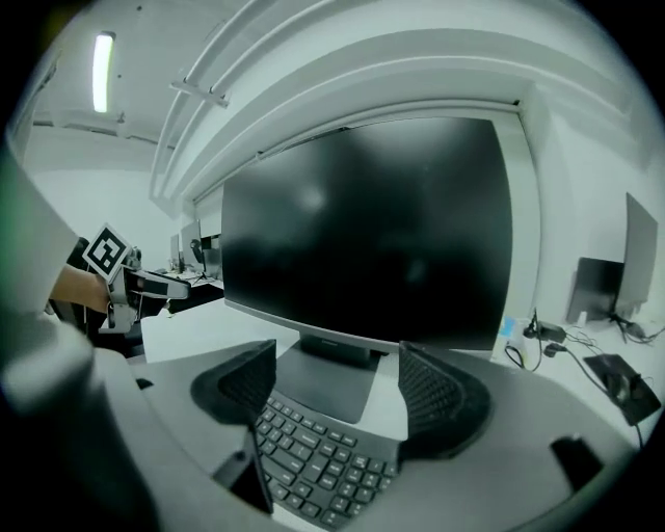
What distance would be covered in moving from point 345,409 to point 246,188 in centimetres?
45.3

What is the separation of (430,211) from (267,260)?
26.8 cm

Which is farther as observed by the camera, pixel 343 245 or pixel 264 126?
pixel 264 126

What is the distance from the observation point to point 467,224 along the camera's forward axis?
0.489ft

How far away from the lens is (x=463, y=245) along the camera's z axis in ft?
0.501

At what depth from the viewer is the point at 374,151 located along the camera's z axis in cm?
18.3

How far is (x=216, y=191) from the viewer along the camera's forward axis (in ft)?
5.170

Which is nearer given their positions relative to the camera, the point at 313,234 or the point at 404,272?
the point at 404,272

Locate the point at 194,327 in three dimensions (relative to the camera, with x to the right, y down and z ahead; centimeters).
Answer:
(-48.5, 21.9, 41.9)

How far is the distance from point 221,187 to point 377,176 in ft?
6.737

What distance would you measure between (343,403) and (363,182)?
0.343 meters

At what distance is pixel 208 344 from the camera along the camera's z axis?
34.9 cm

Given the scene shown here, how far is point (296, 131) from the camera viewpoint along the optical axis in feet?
2.849

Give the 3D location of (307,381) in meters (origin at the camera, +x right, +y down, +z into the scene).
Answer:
(-0.052, 0.225, 0.260)

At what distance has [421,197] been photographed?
168 mm

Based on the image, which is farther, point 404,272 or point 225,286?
point 225,286

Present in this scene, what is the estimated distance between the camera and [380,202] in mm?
188
